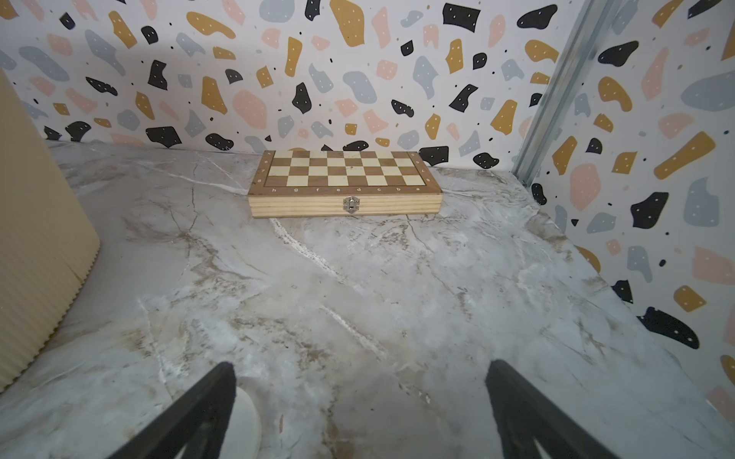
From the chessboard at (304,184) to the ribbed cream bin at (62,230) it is twenty-two centimetres.
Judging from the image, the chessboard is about twenty-four centimetres long.
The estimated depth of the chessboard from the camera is thirty-two centimetres.
